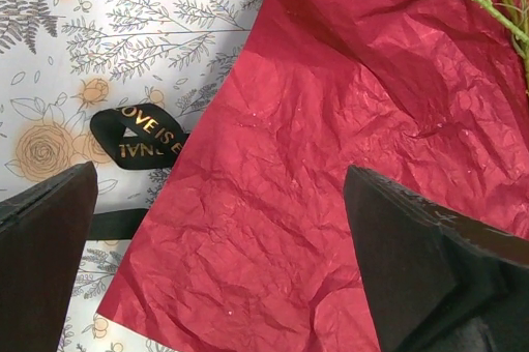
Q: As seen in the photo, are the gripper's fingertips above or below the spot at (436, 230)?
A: above
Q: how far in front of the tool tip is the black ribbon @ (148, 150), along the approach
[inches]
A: 4
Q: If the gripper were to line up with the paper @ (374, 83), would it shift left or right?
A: right
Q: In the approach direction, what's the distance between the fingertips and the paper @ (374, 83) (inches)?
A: 6
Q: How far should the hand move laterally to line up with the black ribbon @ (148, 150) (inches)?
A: left 2
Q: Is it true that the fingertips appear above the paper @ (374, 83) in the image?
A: no
